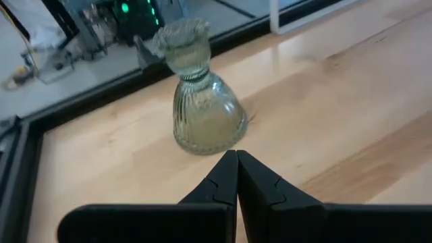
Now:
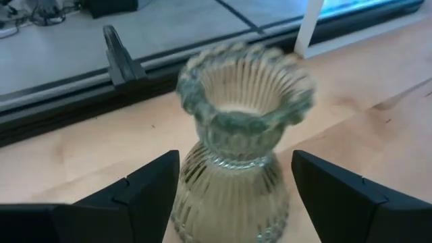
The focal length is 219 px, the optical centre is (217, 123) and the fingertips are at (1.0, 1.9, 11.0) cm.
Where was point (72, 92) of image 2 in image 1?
[115, 79]
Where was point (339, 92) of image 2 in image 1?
[303, 53]
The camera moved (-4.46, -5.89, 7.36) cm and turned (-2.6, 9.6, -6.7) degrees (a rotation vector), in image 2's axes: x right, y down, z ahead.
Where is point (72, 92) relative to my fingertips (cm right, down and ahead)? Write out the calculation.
Same point in image 1: (115, 79)
Lens distortion: small
Without the rotation = (115, 79) rotated by (2.6, -9.6, 6.7) degrees = (72, 48)
Disparity in y = 48 - 92 = -44 px
Pixels from centre = 48 - 123 = -75 px
Depth = (focal length · move down - pixels from centre · move ahead) / disparity = (219 · (-5.89) - (-75) · 7.36) / (-44) = (-1289.91 - (-552)) / (-44) = -737.91 / (-44) = 16.8 cm
Right of the camera = (x - centre x) · depth / focal length = (72 - 217) · 16.8 / 219 = -11.1 cm
Down from the camera = (y - centre y) · depth / focal length = (92 - 123) · 16.8 / 219 = -2.4 cm
Offset = (right, down, depth) - fingertips = (-11.1, -2.4, 16.8) - (1.0, 1.9, 11.0) = (-12.1, -4.3, 5.8) cm
Would the fingertips close on that exact spot? no
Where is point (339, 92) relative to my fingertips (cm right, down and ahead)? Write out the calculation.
Same point in image 1: (303, 53)
Lens distortion: small
Without the rotation = (303, 53) rotated by (2.6, -9.6, 6.7) degrees = (272, 54)
Disparity in x = 272 - 339 = -67 px
Pixels from centre = 272 - 217 = 55 px
Depth = (focal length · move right - pixels from centre · move ahead) / disparity = (219 · (-4.46) - 55 · 7.36) / (-67) = (-976.74 - 404.8) / (-67) = -1381.54 / (-67) = 20.6 cm
Right of the camera = (x - centre x) · depth / focal length = (339 - 217) · 20.6 / 219 = 11.5 cm
Down from the camera = (y - centre y) · depth / focal length = (92 - 123) · 20.6 / 219 = -2.9 cm
Offset = (right, down, depth) - fingertips = (11.5, -2.9, 20.6) - (1.0, 1.9, 11.0) = (10.5, -4.8, 9.6) cm
Would the fingertips close on that exact spot? no
